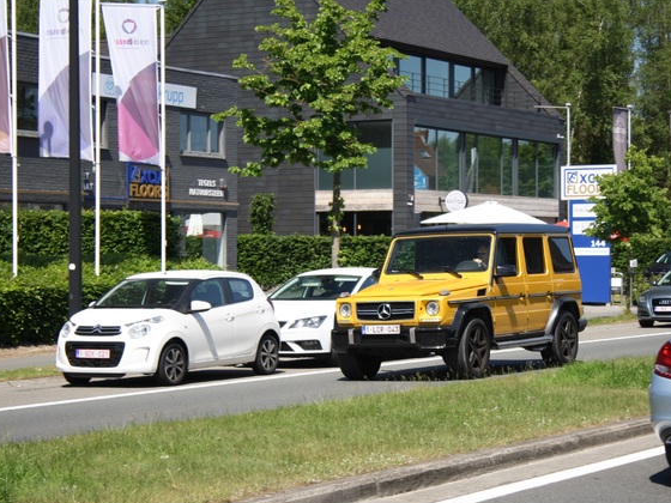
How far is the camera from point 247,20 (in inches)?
2282

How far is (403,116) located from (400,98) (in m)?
0.71

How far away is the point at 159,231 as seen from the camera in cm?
4024

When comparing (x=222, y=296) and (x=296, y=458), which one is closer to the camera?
(x=296, y=458)

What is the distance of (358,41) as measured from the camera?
30.8 meters

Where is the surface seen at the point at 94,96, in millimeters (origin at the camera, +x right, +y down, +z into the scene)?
(-7309, -4697, 41583)

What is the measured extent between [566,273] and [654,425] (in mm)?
11195

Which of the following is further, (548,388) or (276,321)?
(276,321)

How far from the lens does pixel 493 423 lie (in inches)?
468

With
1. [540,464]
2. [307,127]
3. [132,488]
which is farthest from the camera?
[307,127]

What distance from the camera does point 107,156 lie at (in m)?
42.7

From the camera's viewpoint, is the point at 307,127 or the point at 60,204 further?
the point at 60,204

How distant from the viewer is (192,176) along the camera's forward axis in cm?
4606

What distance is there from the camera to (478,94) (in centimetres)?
6353

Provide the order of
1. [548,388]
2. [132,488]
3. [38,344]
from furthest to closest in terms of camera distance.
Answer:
[38,344]
[548,388]
[132,488]

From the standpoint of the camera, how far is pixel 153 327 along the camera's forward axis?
18025mm

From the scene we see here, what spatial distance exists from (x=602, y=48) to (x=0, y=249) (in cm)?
4383

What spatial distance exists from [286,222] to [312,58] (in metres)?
26.6

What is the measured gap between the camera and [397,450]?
33.8ft

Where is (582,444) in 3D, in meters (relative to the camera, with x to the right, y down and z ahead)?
(2.07, 1.62, 11.43)

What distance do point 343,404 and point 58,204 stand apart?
2879cm

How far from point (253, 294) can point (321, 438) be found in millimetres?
9484

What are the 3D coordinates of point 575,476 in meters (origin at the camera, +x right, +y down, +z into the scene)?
(1.77, 1.66, 10.08)
